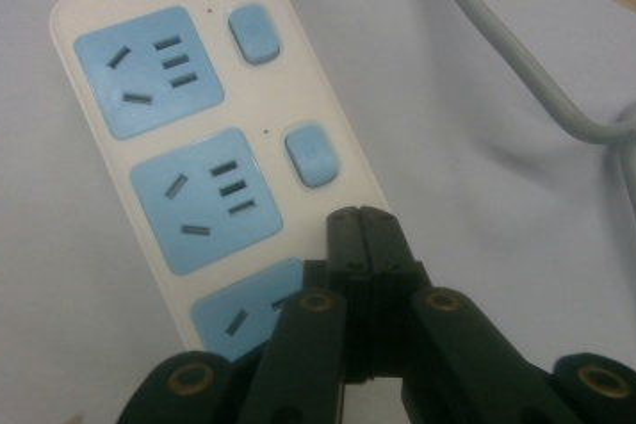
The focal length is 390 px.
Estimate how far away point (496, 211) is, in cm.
15.4
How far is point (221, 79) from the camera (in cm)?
11.6
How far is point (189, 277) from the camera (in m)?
0.107
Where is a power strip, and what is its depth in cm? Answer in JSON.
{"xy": [228, 145], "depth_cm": 11.3}
